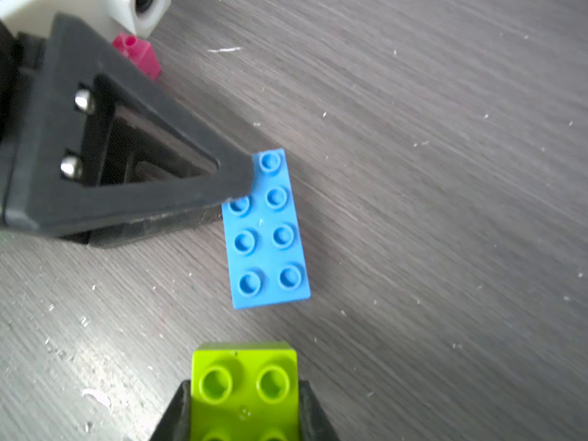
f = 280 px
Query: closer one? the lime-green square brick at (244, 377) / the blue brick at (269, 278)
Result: the lime-green square brick
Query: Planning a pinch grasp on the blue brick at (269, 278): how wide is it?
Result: 3.1 cm
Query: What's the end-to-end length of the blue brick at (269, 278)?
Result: 5.0 cm
